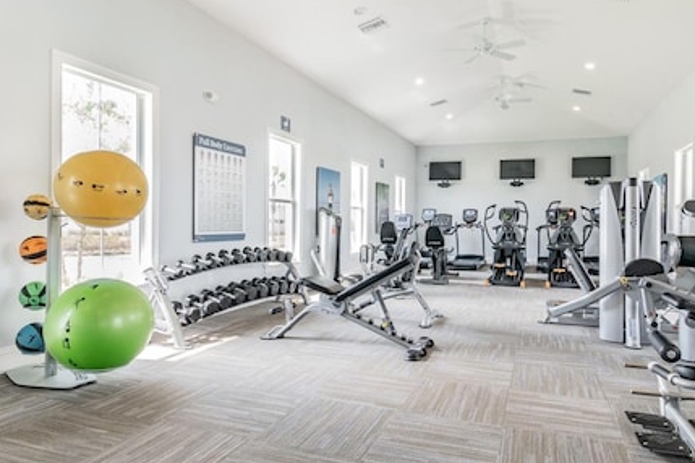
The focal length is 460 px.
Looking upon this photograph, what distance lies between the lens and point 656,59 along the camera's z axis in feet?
20.3

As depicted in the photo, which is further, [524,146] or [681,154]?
[524,146]

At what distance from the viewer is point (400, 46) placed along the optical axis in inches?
264

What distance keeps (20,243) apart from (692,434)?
423 cm

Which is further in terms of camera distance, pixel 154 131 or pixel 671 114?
pixel 671 114

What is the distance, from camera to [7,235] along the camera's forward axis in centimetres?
346

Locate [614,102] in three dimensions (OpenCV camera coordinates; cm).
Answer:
(524, -251, 869)

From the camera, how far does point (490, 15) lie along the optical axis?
6.11 m

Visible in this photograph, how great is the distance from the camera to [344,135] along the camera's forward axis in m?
8.84

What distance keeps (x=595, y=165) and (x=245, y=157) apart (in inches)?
366

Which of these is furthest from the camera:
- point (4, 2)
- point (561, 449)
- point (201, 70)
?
point (201, 70)

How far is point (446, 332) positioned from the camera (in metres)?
4.70

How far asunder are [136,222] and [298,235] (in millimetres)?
2967

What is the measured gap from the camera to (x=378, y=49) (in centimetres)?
673

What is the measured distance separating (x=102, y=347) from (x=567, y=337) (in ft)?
13.0

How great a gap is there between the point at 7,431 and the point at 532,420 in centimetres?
279

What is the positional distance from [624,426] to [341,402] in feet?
5.29

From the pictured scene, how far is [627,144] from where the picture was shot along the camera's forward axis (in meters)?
11.1

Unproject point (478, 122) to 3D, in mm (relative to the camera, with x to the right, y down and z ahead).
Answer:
(3330, -2743, 11458)

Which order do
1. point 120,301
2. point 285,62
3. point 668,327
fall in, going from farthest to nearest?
point 285,62 > point 668,327 > point 120,301

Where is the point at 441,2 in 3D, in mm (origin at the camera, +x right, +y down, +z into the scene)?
(1163, -2791, 5605)

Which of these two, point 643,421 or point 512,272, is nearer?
point 643,421

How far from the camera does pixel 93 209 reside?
2.99 m
